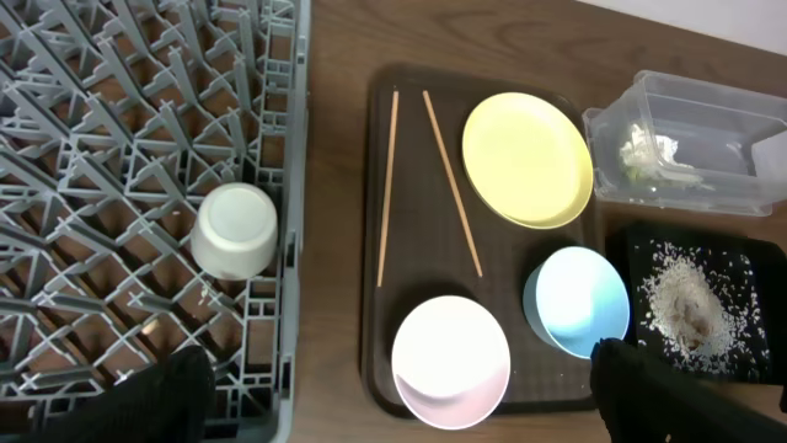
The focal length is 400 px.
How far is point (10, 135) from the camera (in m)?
0.36
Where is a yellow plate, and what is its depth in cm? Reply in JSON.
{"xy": [529, 166], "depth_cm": 51.6}
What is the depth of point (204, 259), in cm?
32.8
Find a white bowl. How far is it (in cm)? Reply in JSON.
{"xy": [236, 227], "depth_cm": 30.4}
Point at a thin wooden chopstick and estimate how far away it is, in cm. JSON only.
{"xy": [427, 100], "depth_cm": 50.3}
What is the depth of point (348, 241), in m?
0.43
